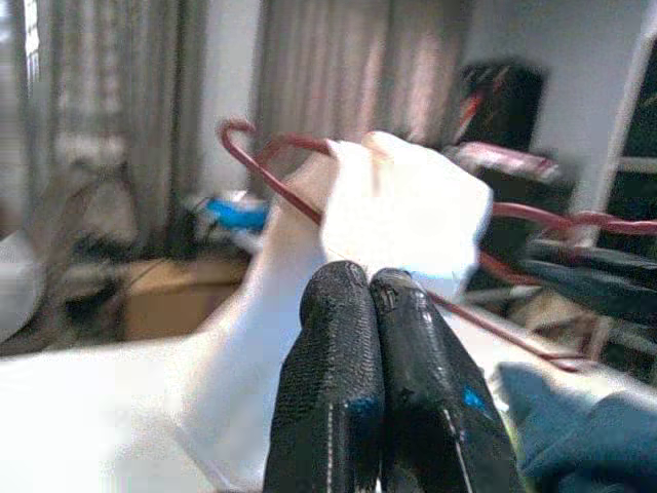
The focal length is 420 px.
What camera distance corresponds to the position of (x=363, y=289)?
8.0cm

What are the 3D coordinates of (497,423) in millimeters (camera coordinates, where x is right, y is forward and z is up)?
(24, 60, -25)

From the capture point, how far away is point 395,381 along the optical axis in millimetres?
61

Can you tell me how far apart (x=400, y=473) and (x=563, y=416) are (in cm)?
48.0

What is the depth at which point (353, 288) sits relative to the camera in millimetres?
79

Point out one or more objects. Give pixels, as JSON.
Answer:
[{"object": "thin red wire hanger", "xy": [264, 163]}]

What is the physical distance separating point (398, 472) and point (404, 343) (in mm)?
19

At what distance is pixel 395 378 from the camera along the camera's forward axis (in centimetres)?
6.1

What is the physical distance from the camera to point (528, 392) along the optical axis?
501mm

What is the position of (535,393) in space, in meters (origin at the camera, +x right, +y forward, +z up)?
(0.247, 0.495, -0.174)

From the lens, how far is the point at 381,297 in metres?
0.077

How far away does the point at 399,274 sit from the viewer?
0.296 ft

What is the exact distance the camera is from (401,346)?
6.5cm
